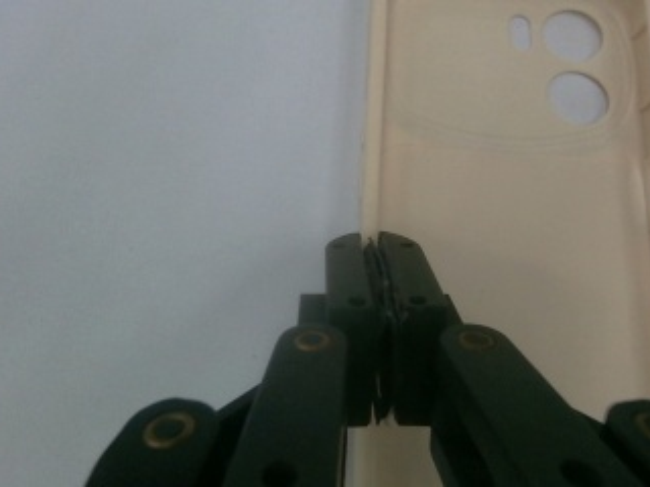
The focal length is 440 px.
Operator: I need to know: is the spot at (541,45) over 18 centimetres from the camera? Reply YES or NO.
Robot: NO.
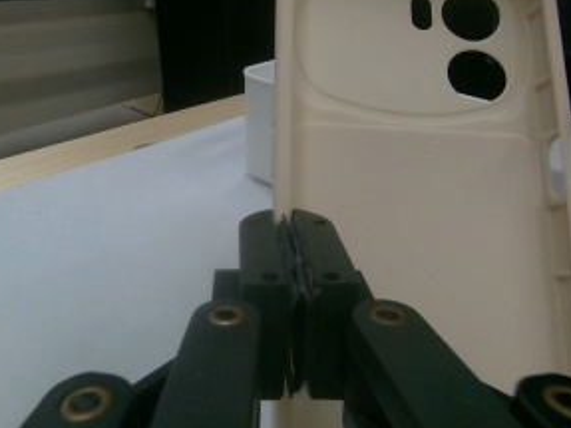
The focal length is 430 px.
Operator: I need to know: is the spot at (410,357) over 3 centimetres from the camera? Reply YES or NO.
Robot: YES.
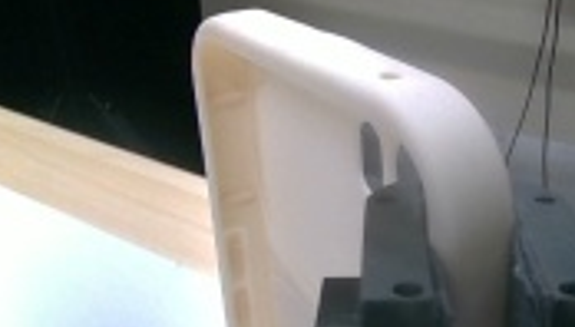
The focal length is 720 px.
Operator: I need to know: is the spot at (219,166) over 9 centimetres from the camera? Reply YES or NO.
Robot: YES.
